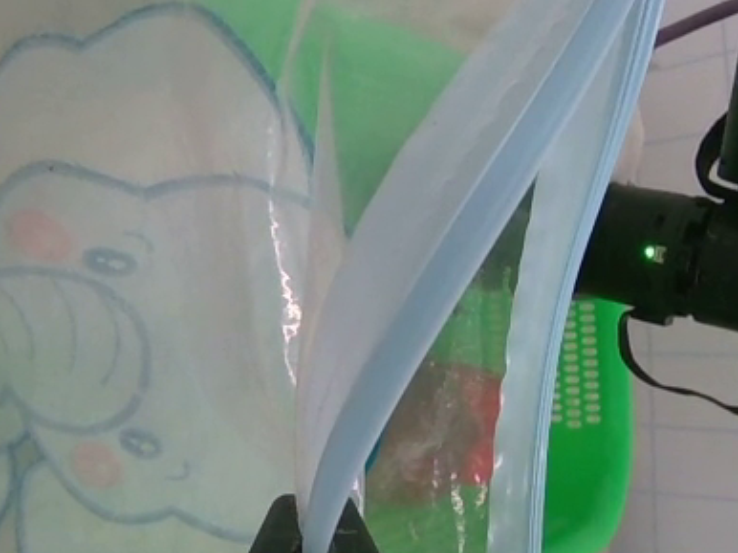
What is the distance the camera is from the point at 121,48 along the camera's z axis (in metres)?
0.33

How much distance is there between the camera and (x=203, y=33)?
348mm

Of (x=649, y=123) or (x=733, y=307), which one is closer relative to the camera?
(x=733, y=307)

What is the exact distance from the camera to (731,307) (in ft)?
1.05

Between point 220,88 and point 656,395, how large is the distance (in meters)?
0.58

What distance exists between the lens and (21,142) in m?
0.30

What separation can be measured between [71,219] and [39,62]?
71mm

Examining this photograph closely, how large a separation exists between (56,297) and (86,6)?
0.13 m

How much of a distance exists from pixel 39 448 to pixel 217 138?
154mm

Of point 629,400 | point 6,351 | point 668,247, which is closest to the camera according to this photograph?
point 6,351

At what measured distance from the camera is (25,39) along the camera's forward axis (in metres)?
0.30

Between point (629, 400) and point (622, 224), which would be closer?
point (622, 224)

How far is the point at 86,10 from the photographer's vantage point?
32.4cm

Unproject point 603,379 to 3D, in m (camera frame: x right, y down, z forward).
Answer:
(0.149, 0.066, 0.495)

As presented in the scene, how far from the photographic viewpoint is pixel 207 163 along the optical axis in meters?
0.34

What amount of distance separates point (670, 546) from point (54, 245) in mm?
682

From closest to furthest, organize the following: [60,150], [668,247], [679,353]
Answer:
1. [60,150]
2. [668,247]
3. [679,353]

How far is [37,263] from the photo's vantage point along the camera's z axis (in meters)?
0.29

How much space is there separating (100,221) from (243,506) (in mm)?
143

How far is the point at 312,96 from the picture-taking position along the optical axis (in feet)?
1.14

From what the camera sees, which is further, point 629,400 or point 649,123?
point 649,123

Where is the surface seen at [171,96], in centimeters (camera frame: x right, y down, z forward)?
(-9.0, -8.2, 33.5)

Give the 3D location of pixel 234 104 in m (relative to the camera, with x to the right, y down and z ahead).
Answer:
(-0.063, -0.079, 0.342)
